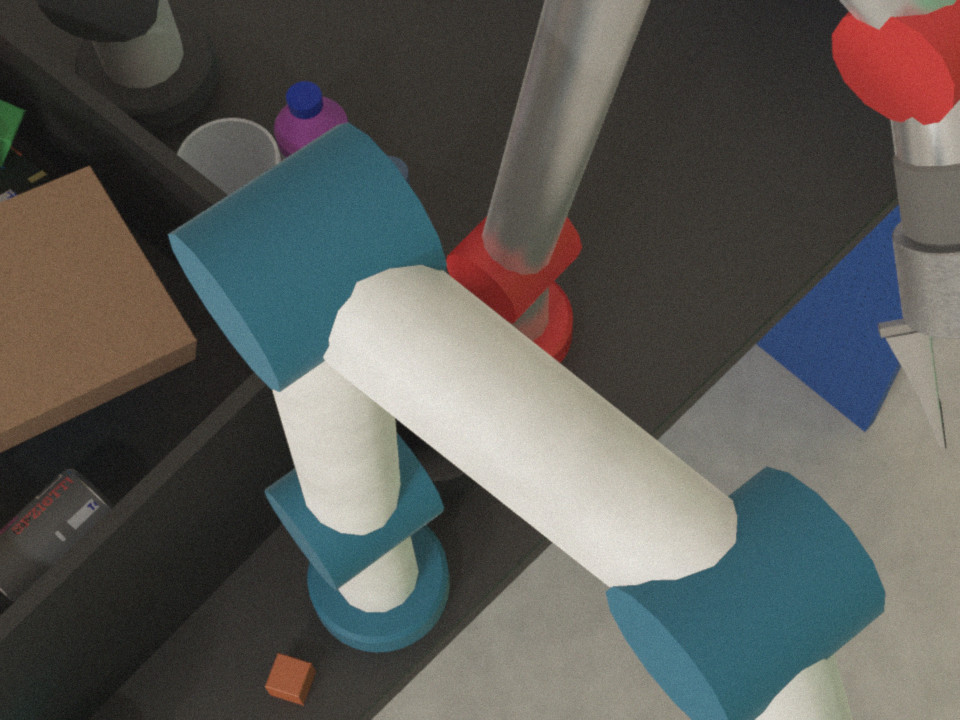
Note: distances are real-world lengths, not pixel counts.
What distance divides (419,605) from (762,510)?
55.7 cm

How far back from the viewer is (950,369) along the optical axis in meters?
2.236

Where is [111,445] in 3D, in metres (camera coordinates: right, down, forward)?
(-0.316, 0.073, 1.287)

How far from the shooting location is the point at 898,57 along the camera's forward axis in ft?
2.530

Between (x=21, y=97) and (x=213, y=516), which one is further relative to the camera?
(x=21, y=97)

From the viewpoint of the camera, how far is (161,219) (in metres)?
1.280

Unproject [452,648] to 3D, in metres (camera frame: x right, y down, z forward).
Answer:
(-0.038, 0.400, 2.077)

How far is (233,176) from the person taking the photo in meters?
1.371

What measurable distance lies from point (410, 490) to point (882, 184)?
0.602 m

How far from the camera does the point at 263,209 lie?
2.110 ft

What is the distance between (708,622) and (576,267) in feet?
2.419

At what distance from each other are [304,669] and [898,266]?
0.572 meters

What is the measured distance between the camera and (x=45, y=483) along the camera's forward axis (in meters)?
1.273

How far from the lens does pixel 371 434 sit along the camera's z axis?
83.7 cm

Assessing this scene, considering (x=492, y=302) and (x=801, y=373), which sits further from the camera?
(x=801, y=373)

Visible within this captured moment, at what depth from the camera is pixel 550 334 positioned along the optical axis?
4.206 feet

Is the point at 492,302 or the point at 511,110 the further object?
the point at 511,110
